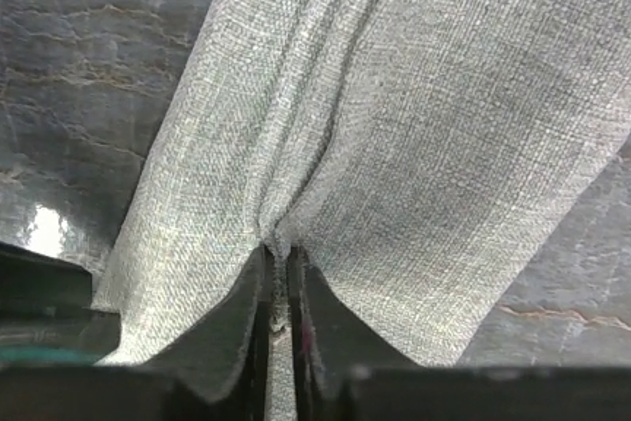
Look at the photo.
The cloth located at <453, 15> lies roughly 73 mm from the fingertips.
